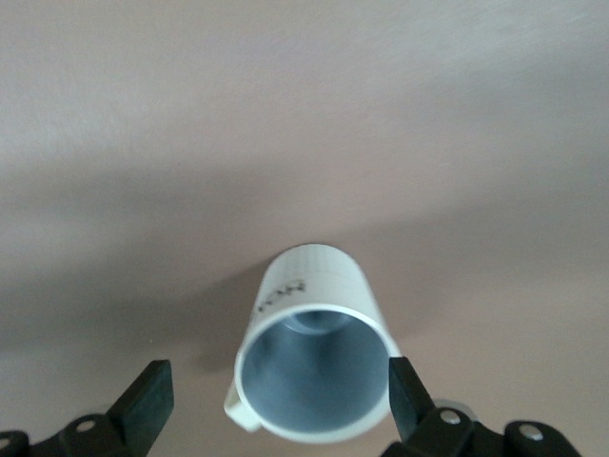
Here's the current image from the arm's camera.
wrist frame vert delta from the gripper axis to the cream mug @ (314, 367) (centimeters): 3 down
